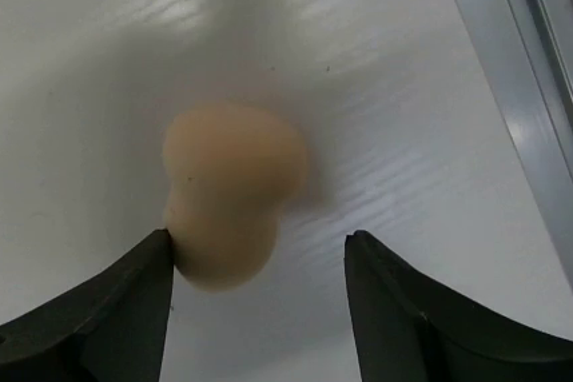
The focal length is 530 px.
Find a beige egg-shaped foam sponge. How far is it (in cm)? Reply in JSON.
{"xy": [234, 156], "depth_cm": 12.8}
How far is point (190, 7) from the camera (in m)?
0.149
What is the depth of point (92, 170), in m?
0.162
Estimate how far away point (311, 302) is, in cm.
18.3
